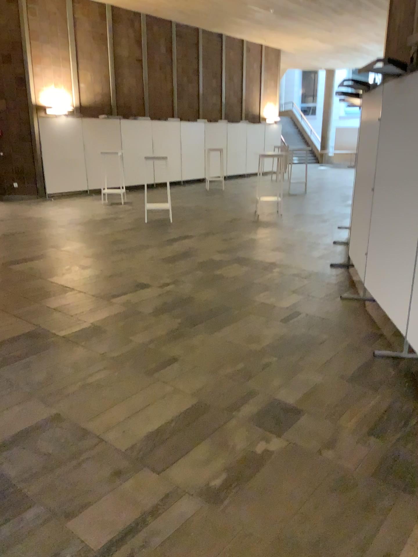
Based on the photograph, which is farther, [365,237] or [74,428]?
[365,237]

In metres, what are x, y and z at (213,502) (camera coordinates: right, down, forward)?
(0.02, 0.99, 1.98)

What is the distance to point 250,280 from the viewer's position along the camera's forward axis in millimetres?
4934

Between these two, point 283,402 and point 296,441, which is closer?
point 296,441

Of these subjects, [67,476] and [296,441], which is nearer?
[67,476]

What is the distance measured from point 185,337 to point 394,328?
161cm

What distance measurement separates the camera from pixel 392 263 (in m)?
3.69

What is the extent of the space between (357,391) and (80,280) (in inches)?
123

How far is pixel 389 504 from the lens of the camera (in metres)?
1.98

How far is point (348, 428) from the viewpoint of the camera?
2490 millimetres

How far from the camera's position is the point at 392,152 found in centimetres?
369

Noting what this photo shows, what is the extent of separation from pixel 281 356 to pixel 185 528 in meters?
1.65

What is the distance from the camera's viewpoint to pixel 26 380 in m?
2.98

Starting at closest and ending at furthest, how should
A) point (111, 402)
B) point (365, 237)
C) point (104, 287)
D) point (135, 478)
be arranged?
1. point (135, 478)
2. point (111, 402)
3. point (365, 237)
4. point (104, 287)

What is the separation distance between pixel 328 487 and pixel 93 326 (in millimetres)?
2315

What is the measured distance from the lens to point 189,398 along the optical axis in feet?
9.14

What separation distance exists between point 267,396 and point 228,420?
354mm

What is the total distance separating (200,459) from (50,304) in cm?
250

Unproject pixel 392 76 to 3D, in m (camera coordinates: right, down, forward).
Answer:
(1.42, -1.51, 3.57)

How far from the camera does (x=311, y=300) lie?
441 cm

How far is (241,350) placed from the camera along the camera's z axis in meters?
3.39

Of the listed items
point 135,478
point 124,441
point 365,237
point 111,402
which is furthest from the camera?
point 365,237

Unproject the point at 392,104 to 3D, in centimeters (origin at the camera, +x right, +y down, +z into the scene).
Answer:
(144, -132, 364)
